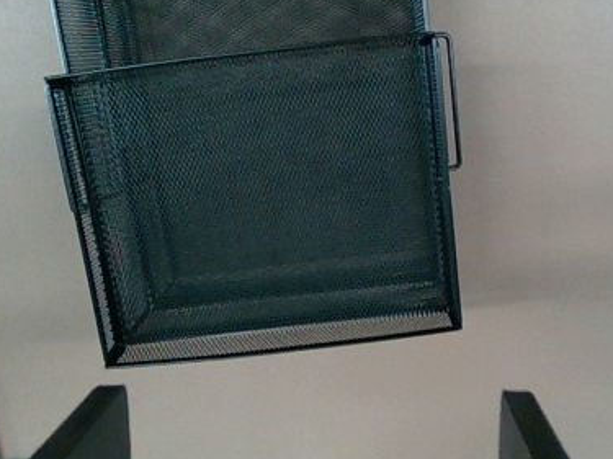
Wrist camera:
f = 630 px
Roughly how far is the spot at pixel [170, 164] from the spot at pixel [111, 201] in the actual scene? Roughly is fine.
about 4 inches
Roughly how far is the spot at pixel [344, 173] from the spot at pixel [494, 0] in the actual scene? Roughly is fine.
about 8 inches
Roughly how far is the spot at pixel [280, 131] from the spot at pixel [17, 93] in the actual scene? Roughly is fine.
about 9 inches
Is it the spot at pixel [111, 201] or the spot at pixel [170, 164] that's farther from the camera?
the spot at pixel [170, 164]
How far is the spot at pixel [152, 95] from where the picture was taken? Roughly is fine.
about 21 inches
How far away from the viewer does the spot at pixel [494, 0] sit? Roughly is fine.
about 20 inches
